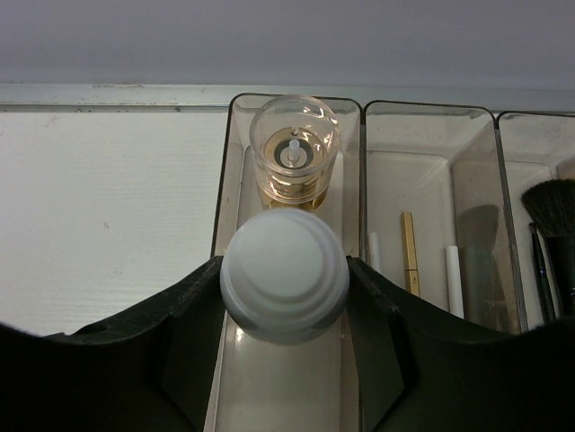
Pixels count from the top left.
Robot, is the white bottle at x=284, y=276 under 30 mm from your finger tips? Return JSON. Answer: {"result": false}
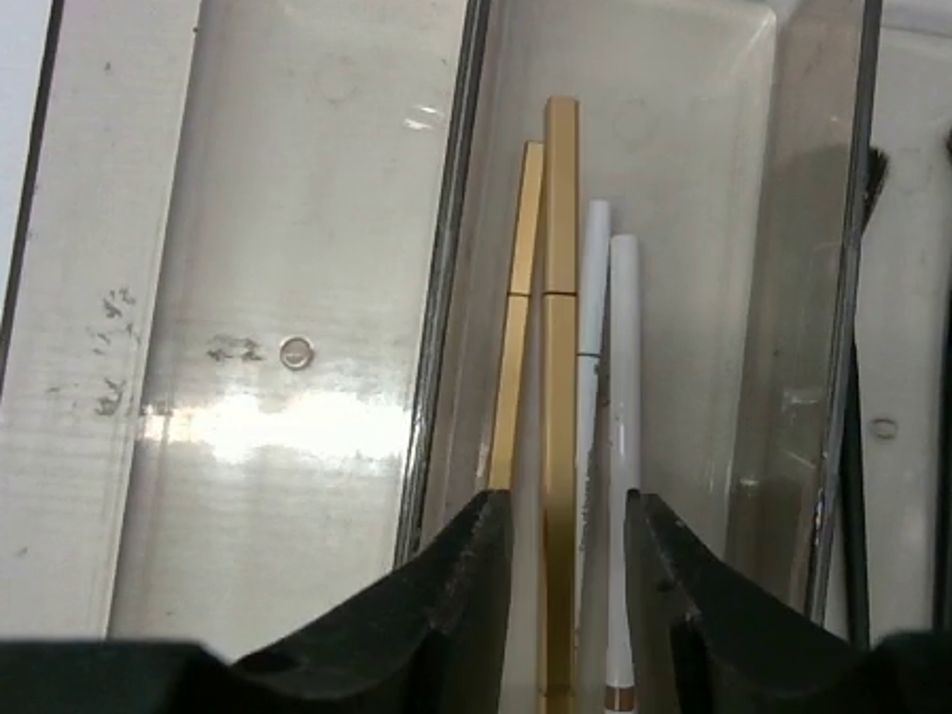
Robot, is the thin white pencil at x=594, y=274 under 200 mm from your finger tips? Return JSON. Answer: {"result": true}
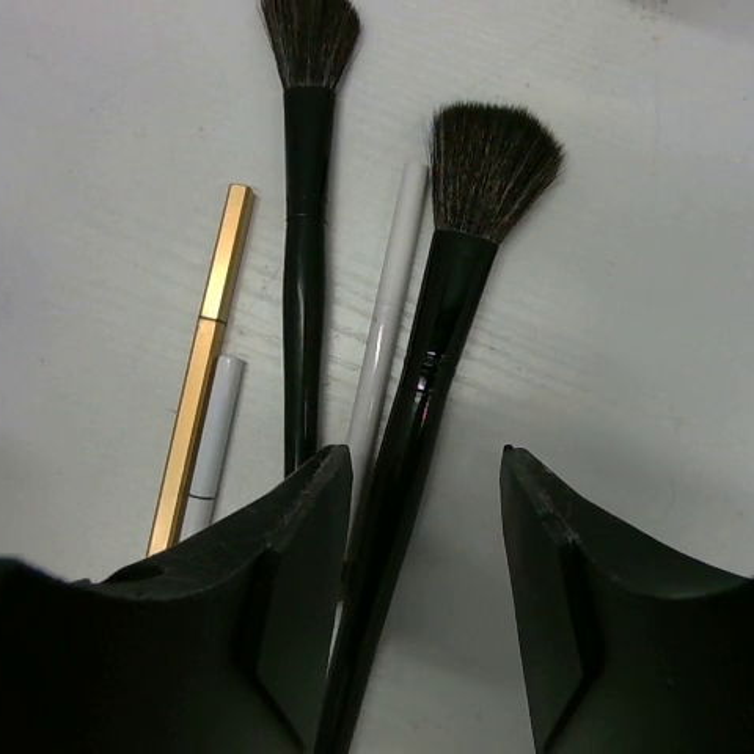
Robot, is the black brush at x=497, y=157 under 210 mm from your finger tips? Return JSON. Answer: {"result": true}
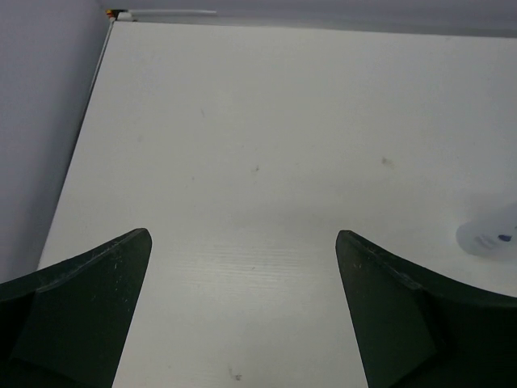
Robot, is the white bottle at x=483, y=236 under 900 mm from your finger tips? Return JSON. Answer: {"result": true}
